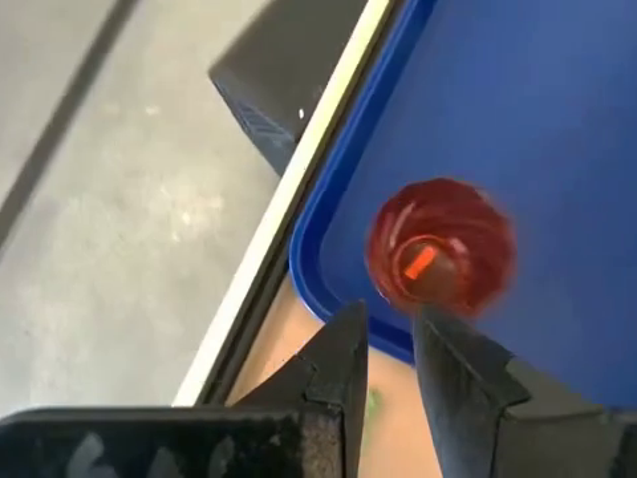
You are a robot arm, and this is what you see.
### Between the cup at pixel <441, 252> and the spot at pixel <373, 432>, what's closest to the camera? Answer in JSON.
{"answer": "cup at pixel <441, 252>"}

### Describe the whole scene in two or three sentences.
A dark gripper at the bottom of the view points towards a blue tray that holds a round, reddish cup-like container with a small bright orange piece inside. The tray rests on a tan surface with a pale edge. Beyond that edge, on the left, are a grey floor with a dark stripe and a dark, boxy object.

### If you stretched a string from the cup at pixel <441, 252> straight to the spot at pixel <203, 217>, how long would it be? (in millimeters) Answer in JSON.
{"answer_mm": 1279}

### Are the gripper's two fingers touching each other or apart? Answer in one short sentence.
The two fingers are apart, with a gap between them.

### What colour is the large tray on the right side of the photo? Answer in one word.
Blue

